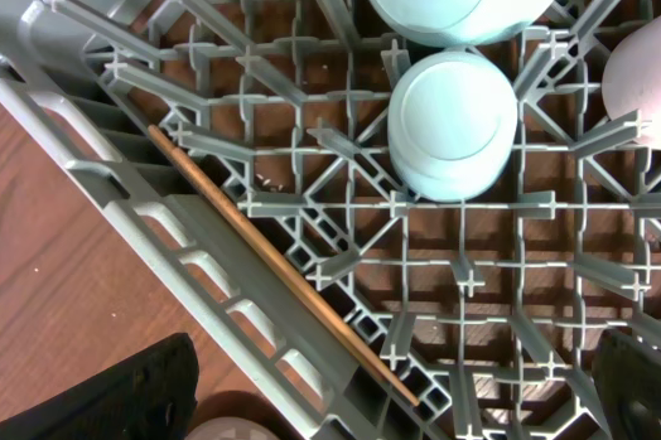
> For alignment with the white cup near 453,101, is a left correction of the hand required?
No.
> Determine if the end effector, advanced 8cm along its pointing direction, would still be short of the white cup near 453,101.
Yes.
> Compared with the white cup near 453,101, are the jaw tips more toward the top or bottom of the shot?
Bottom.
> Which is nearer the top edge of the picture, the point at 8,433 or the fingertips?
The fingertips.
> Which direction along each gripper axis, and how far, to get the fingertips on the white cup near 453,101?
Right by 2.9cm, up by 4.3cm, forward by 11.1cm.
